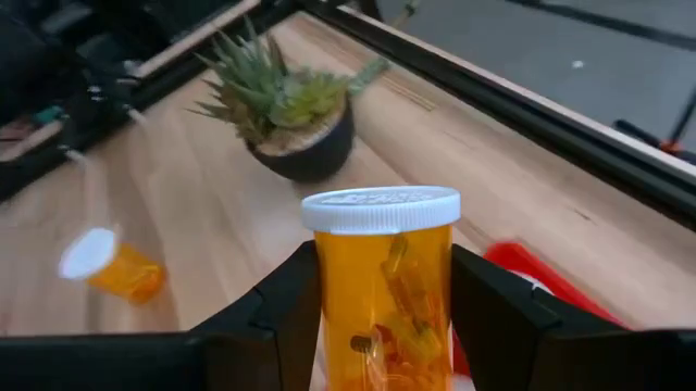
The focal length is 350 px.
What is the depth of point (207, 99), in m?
0.505
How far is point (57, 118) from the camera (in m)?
0.637
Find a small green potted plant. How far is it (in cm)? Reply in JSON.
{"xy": [284, 104], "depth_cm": 29.0}
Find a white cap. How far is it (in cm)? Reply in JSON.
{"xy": [373, 211], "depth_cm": 8.1}
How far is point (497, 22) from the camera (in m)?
1.814
